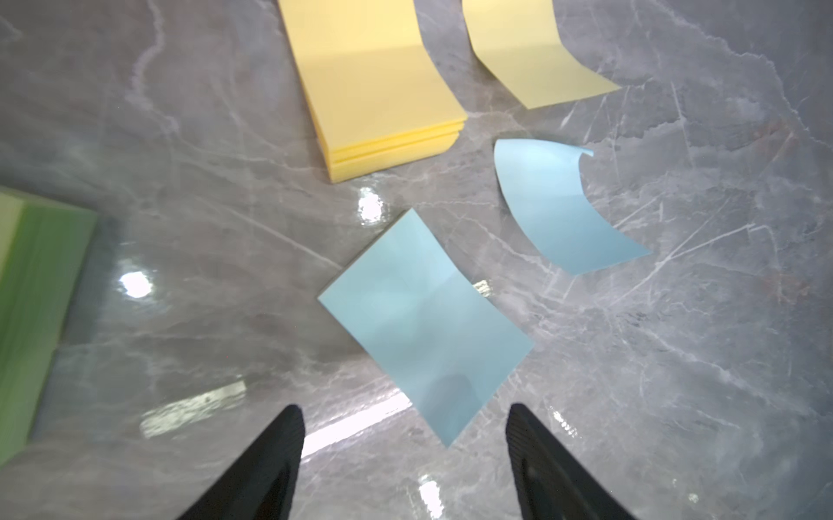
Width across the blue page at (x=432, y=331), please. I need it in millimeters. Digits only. 51
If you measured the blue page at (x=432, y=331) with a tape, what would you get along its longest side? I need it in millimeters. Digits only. 74
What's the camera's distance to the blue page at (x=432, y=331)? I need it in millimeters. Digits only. 126
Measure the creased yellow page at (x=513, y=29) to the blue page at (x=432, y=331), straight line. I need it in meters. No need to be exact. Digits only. 0.14
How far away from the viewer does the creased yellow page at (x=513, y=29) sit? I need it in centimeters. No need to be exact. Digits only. 14
